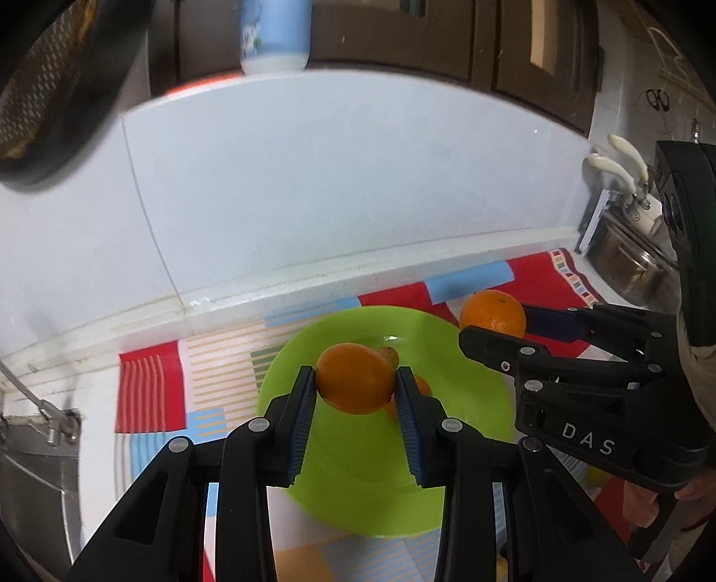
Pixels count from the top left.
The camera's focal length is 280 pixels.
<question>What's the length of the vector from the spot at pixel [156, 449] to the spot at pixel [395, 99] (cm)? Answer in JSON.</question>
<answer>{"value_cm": 37.9}</answer>
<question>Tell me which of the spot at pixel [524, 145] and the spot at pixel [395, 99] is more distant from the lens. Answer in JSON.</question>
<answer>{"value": "spot at pixel [524, 145]"}</answer>
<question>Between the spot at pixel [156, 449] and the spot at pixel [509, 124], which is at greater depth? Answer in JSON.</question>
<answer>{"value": "spot at pixel [509, 124]"}</answer>
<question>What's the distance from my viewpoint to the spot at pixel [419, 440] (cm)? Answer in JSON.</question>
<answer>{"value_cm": 7.1}</answer>
